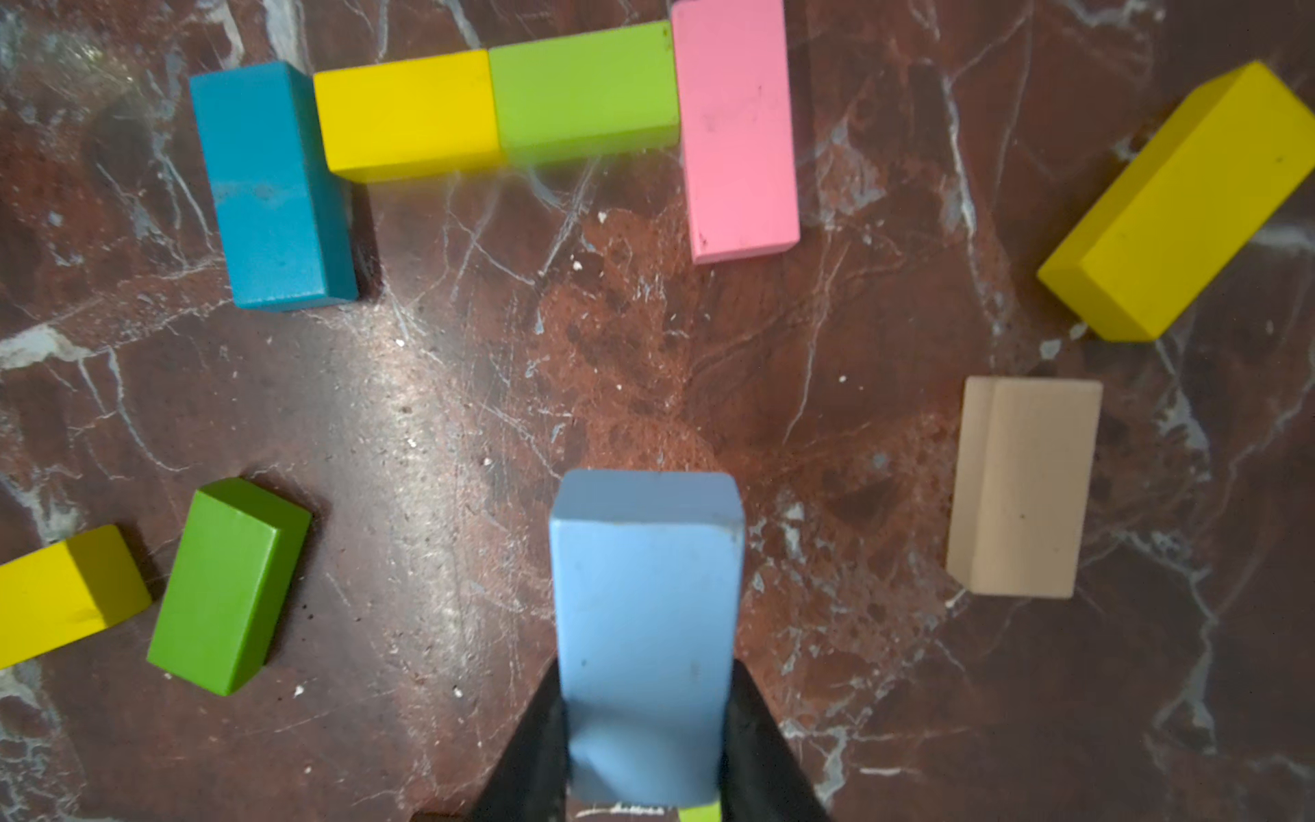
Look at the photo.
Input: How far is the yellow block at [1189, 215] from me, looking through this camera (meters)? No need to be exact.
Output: That's 0.12 m.
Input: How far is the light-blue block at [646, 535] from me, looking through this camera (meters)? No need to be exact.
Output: That's 0.07 m.
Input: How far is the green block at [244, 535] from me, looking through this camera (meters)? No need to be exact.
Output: That's 0.14 m.
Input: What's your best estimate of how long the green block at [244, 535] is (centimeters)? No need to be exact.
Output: 6 cm, roughly.
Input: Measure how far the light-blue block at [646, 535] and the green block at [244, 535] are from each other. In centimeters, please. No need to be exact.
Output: Roughly 15 cm in a straight line.
